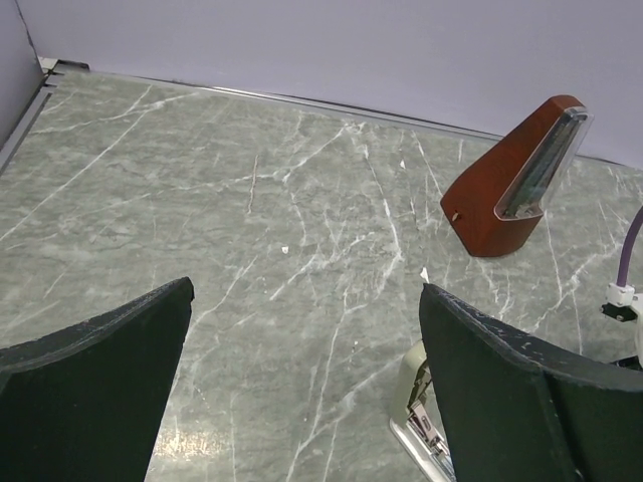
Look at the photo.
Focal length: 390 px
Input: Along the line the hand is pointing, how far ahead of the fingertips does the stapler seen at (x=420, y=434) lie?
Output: The stapler seen at (x=420, y=434) is 1.3cm ahead.
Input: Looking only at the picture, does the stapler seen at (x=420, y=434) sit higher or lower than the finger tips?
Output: The stapler seen at (x=420, y=434) is lower in the picture.
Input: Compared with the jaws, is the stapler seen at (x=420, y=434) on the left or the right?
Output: I'd say right.
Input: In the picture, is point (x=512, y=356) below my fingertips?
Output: Yes.
